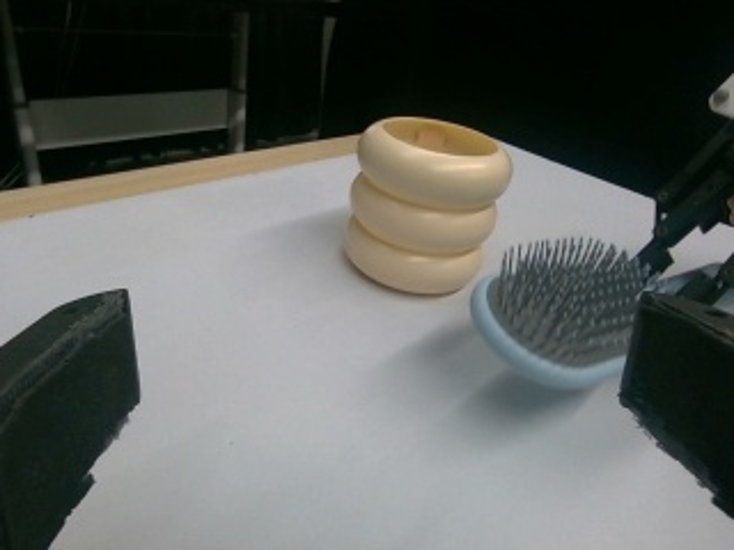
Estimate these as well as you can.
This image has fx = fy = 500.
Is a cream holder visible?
Yes.

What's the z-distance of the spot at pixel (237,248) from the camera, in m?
0.357

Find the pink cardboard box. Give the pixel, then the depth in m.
No pink cardboard box visible.

